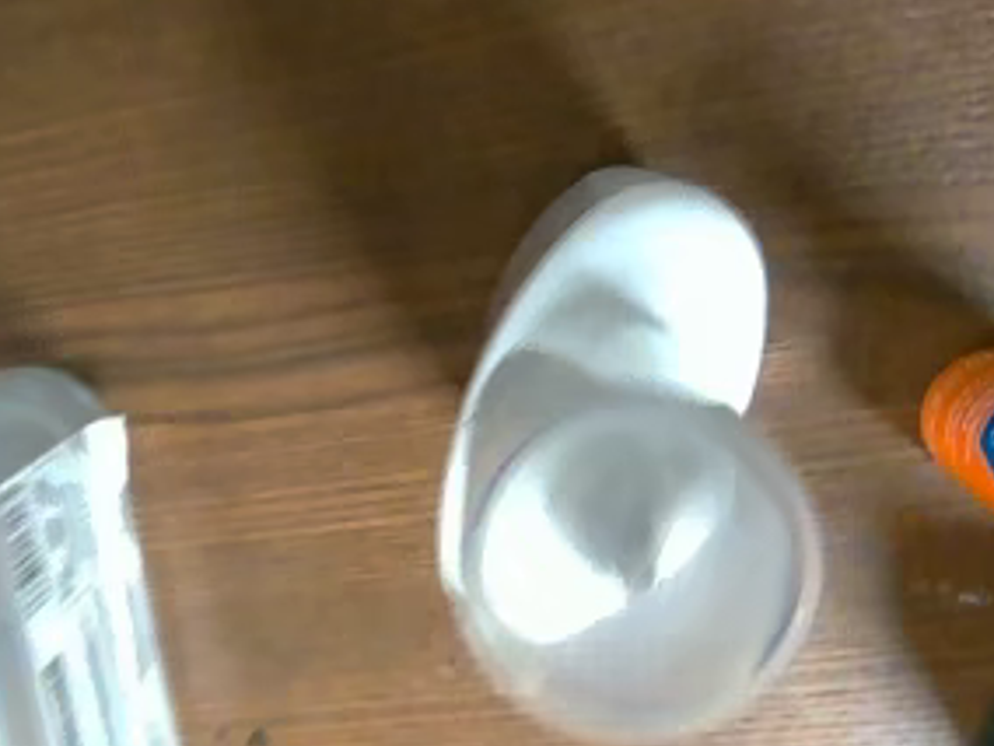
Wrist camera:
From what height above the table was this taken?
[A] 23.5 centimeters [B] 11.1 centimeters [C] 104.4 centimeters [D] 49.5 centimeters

[A]

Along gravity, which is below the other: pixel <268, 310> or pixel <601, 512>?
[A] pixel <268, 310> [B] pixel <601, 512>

[A]

